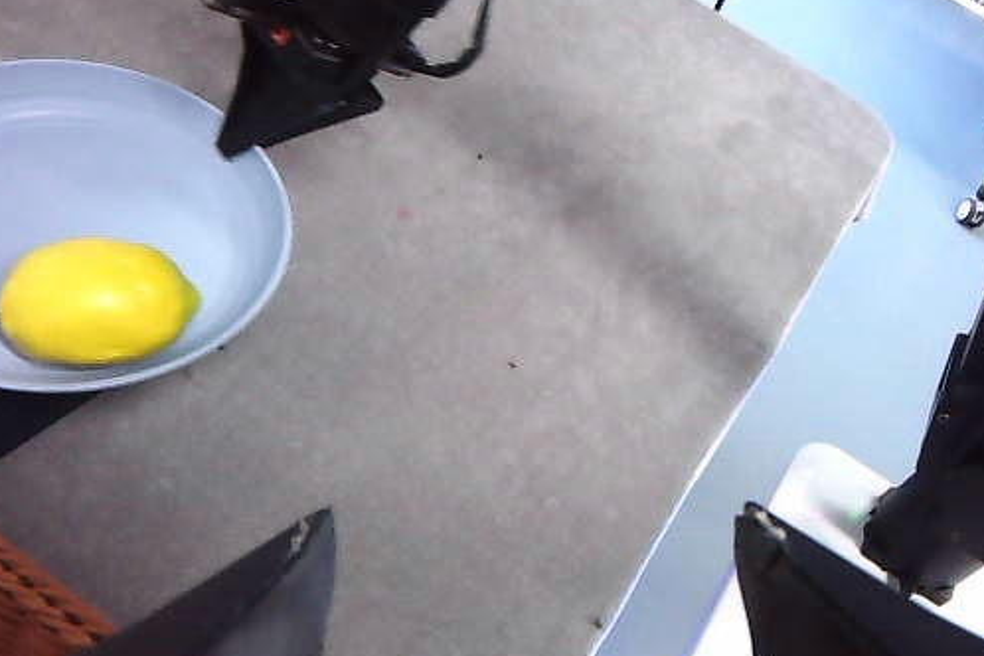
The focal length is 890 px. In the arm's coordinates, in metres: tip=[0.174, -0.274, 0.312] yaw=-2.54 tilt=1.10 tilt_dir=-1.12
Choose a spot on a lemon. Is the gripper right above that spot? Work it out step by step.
Lemon: at (85, 303)
Where the gripper would land: below the picture
Gap right in the picture: about -0.153 m
Gap up in the picture: about 0.231 m
Picture right, in the arm's axes = (cos(yaw), sin(yaw)) = (cos(-2.54), sin(-2.54)) = (-0.824, -0.566)
Picture up, in the arm's axes = (-sin(yaw), cos(yaw)) = (0.566, -0.824)
Move = gap right * picture right + gap up * picture up = -0.153 * (-0.824, -0.566) + 0.231 * (0.566, -0.824) = (0.257, -0.104) m
New position = tip + move = (0.174, -0.274) + (0.257, -0.104) = (0.431, -0.378) m
Distance to move = sqrt(0.257^2 + (-0.104)^2) = 0.277 m
Lined up (within 0.02 m)? 0.277 >= 0.02, so no
